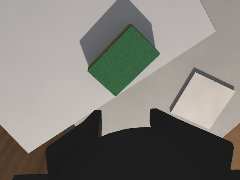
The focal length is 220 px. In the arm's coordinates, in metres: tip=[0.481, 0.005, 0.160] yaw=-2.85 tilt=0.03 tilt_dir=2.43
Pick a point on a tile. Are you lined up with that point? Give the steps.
Tile: pixel (202, 100)
Where the gripper would land: (112, 51)
Gap right in the image ≈ 0.160 m
Gap up in the image ≈ -0.097 m
Image right, in the arm's axes = (cos(yaw), sin(yaw)) = (cos(-2.85), sin(-2.85)) = (-0.958, -0.287)
Image up, in the arm's axes = (-sin(yaw), cos(yaw)) = (0.287, -0.958)
Move = gap right × image right + gap up × image up = 0.160 × (-0.958, -0.287) + (-0.097) × (0.287, -0.958) = (-0.181, 0.047) m
New position = tip + move = (0.481, 0.005) + (-0.181, 0.047) = (0.300, 0.052) m
Distance to move = √((-0.181)² + 0.047²) = 0.187 m
Lined up (within 0.02 m)? 0.187 ≥ 0.02, so no
